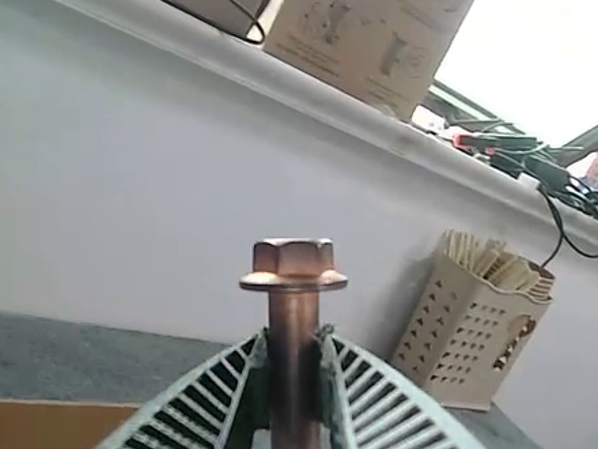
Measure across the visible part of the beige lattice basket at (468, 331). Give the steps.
True size ≈ 12.6 cm
Opposite edges: (413, 314), (515, 359)
Apparent size = √((515 − 413)² + (359 − 314)²) = 111 px
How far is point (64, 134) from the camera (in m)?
0.434
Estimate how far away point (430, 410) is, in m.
0.101
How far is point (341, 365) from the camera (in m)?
0.117
